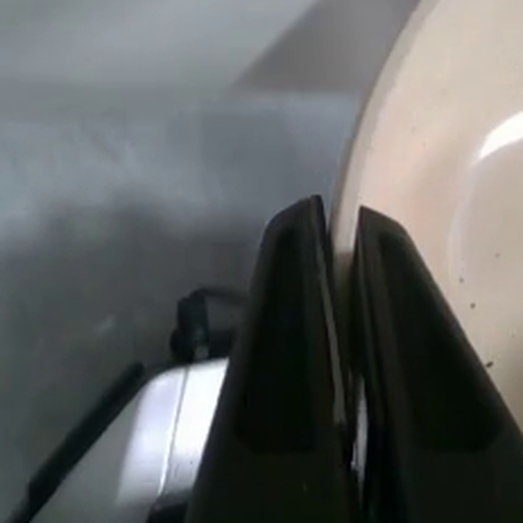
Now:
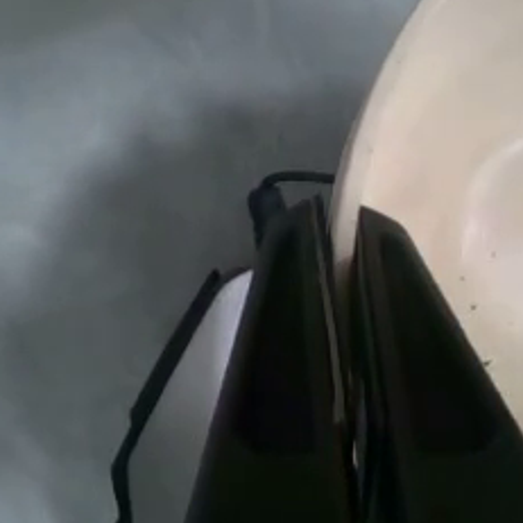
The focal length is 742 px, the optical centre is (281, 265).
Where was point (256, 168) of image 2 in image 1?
[162, 269]
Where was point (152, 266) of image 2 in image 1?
[45, 342]
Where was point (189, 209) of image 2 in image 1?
[91, 294]
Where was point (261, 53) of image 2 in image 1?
[186, 167]
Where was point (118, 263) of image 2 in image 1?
[12, 334]
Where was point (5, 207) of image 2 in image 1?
out of view
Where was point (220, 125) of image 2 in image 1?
[137, 223]
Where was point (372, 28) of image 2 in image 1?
[285, 167]
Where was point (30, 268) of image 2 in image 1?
out of view
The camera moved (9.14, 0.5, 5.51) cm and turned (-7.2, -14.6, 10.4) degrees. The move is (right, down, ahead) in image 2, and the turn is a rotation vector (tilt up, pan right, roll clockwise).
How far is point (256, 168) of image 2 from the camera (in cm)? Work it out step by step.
Same point in image 1: (162, 269)
Lens distortion: small
With the camera's turn undone = (162, 269) rotated by (7.2, 14.6, -10.4) degrees = (346, 180)
Disparity in x = 346 - 256 = 90 px
Pixels from centre = 346 - 281 = 65 px
Depth = (focal length * move right - pixels from centre * move ahead) / disparity = (742 * 9.14 - 65 * 5.51) / 90 = (6781.88 - 358.15) / 90 = 6423.73 / 90 = 71.4 cm
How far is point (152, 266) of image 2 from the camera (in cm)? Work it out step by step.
Same point in image 1: (45, 342)
Lens distortion: small
With the camera's turn undone = (45, 342) rotated by (7.2, 14.6, -10.4) degrees = (250, 270)
Disparity in x = 250 - 152 = 98 px
Pixels from centre = 250 - 281 = -31 px
Depth = (focal length * move right - pixels from centre * move ahead) / disparity = (742 * 9.14 - (-31) * 5.51) / 98 = (6781.88 - (-170.81)) / 98 = 6952.69 / 98 = 70.9 cm
